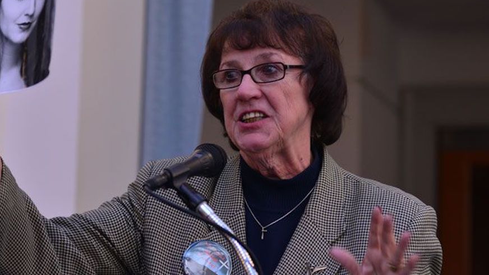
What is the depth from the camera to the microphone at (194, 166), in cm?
394.6
